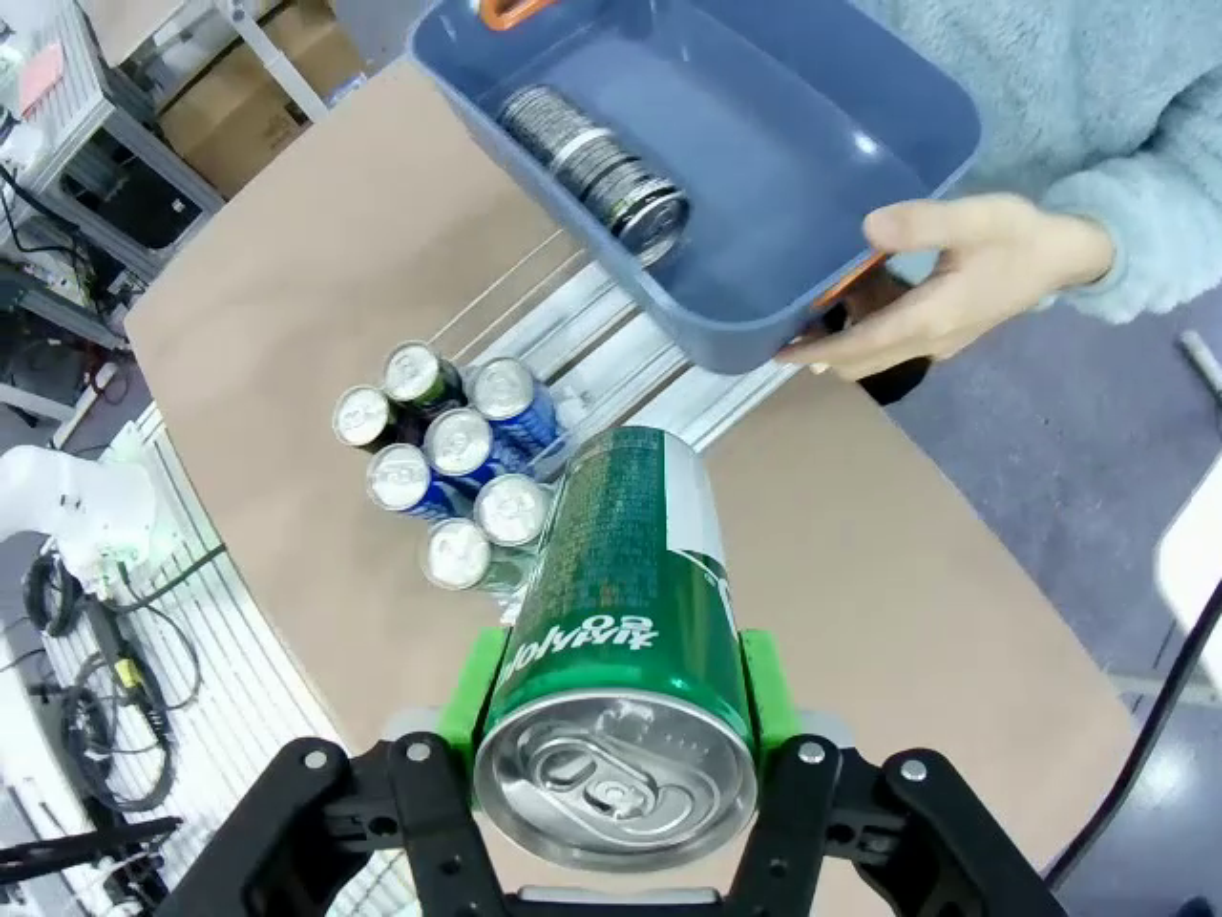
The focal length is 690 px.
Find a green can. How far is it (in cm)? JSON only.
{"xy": [617, 749], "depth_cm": 10.3}
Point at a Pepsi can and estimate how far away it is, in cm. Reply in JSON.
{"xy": [516, 402], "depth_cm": 50.6}
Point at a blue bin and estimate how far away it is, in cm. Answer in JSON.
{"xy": [795, 119], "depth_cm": 37.3}
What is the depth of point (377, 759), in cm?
10.4
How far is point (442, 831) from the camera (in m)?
0.085
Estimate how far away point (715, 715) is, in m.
0.101
